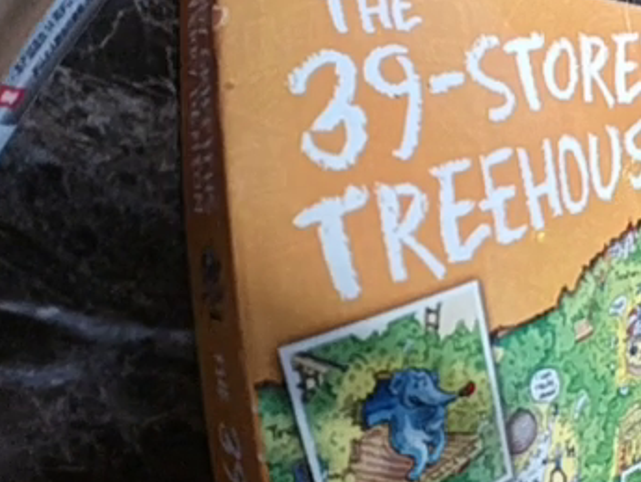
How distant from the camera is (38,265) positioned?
0.091m

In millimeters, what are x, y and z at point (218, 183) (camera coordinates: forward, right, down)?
(87, -14, -8)

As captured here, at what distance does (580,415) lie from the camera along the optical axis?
119mm

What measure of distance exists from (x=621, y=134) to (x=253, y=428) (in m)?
0.095

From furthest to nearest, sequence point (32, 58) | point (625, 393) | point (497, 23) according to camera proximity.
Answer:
point (625, 393), point (497, 23), point (32, 58)

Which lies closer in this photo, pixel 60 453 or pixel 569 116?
pixel 60 453

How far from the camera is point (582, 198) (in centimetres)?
11.7

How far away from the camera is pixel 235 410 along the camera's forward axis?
9.1cm

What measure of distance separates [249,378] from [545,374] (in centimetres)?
5.9

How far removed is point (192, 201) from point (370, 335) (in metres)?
0.034

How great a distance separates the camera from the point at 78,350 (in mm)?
94

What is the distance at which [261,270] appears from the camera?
8.7 cm

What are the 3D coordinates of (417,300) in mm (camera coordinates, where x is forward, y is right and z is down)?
(98, 15, 9)

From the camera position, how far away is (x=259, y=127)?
3.39 inches

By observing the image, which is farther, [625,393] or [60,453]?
[625,393]

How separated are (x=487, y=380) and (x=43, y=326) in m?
0.073

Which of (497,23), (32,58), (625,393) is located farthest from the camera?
(625,393)

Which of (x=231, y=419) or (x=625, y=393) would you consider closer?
(x=231, y=419)

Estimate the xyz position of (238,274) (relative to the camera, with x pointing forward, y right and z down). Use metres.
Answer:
(0.085, -0.011, 0.004)

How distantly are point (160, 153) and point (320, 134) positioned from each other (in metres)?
0.030

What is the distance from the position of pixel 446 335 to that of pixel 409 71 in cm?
4.2

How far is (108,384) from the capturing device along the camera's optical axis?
9.6 centimetres

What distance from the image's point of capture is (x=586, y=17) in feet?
0.380
